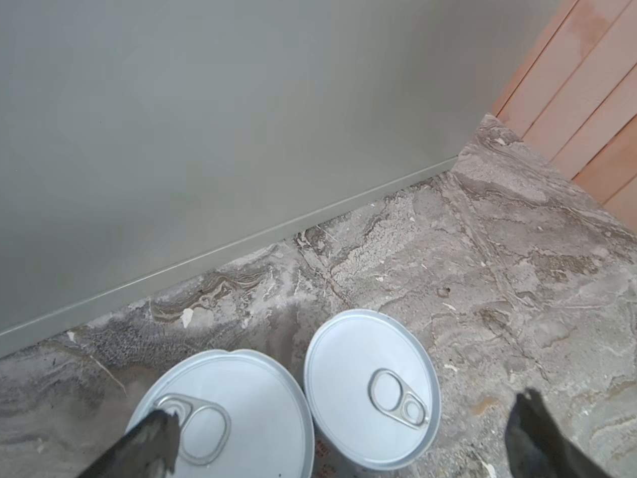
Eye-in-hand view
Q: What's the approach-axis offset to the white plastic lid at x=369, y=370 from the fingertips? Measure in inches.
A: 2.7 in
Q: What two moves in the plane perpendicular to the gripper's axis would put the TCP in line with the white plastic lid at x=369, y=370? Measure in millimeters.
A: right: 19 mm, then down: 56 mm
